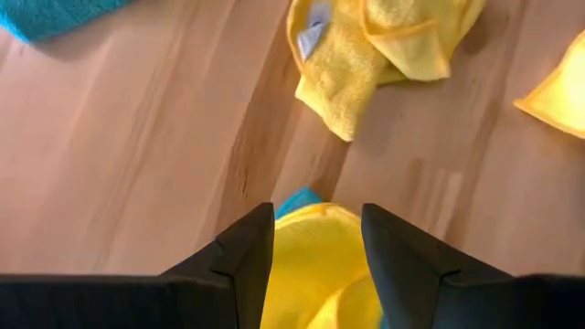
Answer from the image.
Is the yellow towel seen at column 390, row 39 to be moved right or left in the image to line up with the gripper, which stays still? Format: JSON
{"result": "left"}

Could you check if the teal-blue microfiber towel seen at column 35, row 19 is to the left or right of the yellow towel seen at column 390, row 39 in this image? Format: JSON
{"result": "left"}

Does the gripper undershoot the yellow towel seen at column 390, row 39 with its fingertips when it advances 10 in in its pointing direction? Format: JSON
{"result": false}

